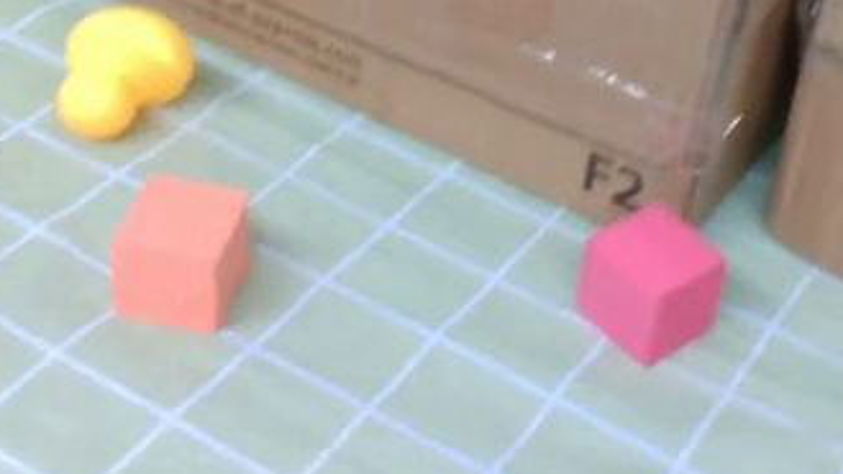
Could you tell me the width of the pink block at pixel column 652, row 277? 5.2 centimeters
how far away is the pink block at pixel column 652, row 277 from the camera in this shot 51.7 centimeters
